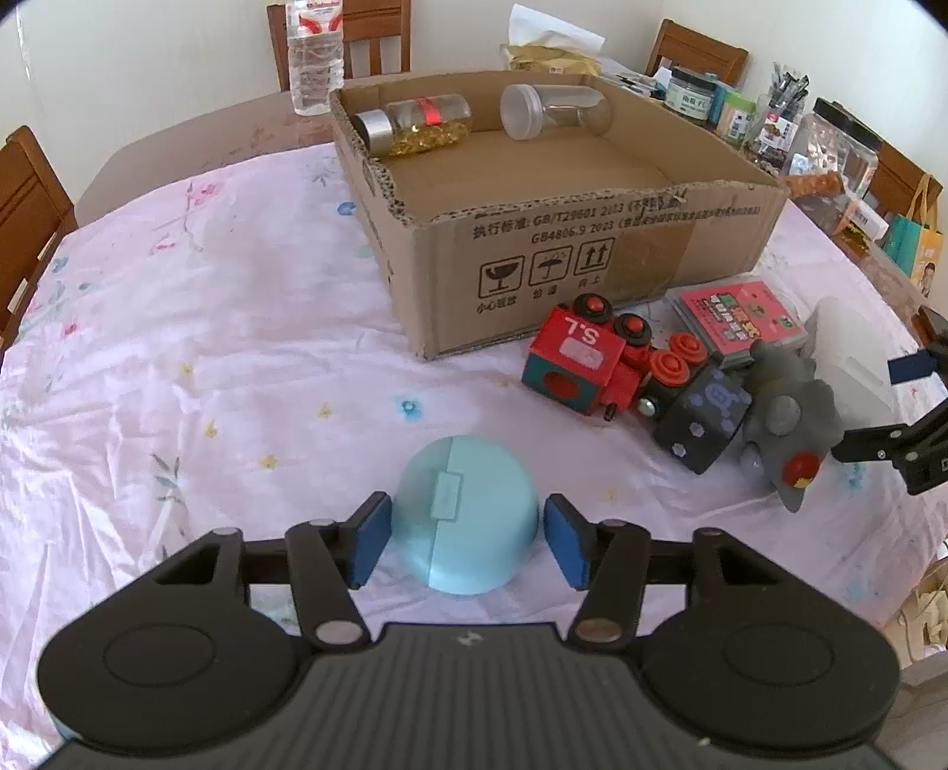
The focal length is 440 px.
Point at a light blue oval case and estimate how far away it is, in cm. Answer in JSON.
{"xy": [466, 514], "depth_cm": 13.2}
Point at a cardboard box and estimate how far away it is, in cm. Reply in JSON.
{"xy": [485, 231], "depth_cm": 15.4}
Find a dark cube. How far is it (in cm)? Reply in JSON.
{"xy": [703, 420], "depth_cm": 15.6}
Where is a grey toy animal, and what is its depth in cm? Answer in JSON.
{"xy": [791, 426], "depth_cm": 14.3}
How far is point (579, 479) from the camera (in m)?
0.173
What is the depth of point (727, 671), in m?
0.045
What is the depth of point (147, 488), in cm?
15.2
